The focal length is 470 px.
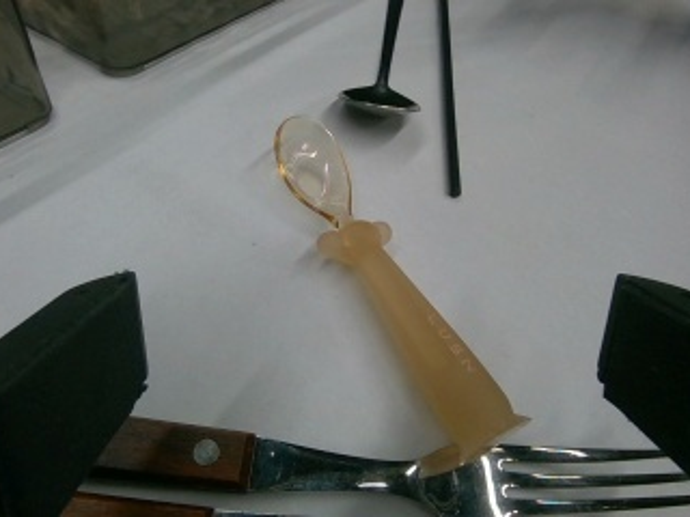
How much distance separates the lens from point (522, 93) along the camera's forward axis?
9.88 inches

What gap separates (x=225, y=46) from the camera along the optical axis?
0.228m

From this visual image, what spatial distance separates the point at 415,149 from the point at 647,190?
109 millimetres

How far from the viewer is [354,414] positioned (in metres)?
0.127

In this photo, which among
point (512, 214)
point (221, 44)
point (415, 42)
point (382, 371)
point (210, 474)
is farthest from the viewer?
point (415, 42)

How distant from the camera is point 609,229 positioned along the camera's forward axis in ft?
0.635

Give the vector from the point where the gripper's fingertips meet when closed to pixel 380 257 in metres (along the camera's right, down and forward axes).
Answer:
(0.005, -0.007, 0.036)

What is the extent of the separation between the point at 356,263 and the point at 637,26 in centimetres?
33.1

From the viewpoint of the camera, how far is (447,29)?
28.2 cm

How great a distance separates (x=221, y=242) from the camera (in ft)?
0.505

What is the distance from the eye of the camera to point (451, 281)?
16.2 cm

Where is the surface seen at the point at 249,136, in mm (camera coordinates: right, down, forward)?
(-40, -50, 190)

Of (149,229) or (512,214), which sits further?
(512,214)

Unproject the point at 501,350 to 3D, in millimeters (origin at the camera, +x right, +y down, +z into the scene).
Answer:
(49, 29, 148)

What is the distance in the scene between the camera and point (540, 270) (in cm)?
17.2

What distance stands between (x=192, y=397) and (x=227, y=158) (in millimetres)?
96

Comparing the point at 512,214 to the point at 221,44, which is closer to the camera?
the point at 512,214

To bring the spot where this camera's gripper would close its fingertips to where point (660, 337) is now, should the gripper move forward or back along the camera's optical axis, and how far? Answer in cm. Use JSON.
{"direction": "back", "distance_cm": 3.7}

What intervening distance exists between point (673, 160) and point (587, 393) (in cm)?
15.7

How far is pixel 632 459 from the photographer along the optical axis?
0.435 feet

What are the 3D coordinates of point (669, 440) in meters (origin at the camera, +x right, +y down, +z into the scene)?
(0.051, 0.029, 0.075)

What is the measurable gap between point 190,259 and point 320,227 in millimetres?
46

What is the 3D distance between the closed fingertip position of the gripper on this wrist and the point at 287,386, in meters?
0.039

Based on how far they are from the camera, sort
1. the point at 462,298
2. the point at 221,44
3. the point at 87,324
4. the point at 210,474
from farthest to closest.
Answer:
the point at 221,44 → the point at 462,298 → the point at 210,474 → the point at 87,324

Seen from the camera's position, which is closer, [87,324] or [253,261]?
[87,324]

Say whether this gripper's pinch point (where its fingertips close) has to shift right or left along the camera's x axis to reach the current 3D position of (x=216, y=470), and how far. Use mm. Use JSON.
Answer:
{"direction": "left", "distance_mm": 35}

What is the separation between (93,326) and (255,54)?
7.70 inches
